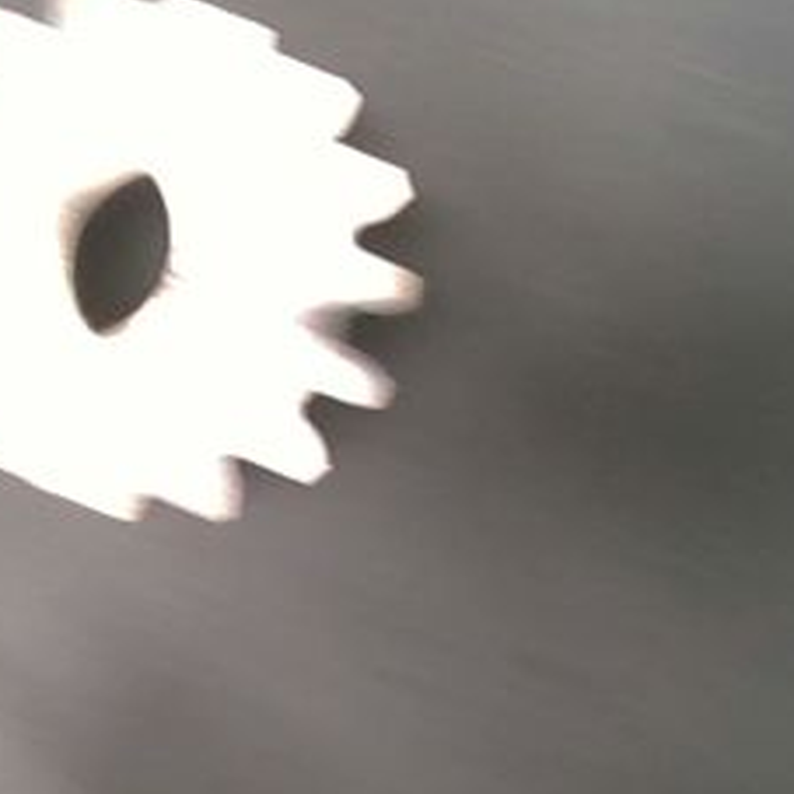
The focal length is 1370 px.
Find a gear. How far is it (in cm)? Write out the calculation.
Pixel: (162, 89)
Edge pixels: (32, 480), (230, 17)
Apparent span = √((230 - 32)² + (480 - 17)²) = 504 px
Actual span ≈ 4.5 cm
Distance from the camera = focal length × actual span / apparent span = 1370 × 4.5 / 504 = 12.2 cm
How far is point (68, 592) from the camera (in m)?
0.136
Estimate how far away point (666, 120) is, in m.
0.122
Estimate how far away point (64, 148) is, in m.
0.114
